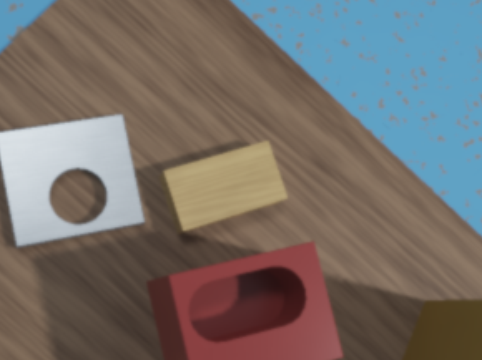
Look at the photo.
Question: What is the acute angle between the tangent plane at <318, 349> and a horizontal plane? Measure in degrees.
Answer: 0

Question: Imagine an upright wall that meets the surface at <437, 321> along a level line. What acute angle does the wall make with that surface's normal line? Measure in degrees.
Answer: 90

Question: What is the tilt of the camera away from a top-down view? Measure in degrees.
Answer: 19

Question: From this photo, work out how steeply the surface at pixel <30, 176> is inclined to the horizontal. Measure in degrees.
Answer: 0

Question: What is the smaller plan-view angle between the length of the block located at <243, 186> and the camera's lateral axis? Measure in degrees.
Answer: 19

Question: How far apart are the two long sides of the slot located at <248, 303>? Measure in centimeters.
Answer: 3.0

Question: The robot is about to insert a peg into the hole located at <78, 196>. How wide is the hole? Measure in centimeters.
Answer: 3.4

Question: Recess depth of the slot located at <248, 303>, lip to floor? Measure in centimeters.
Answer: 3.3

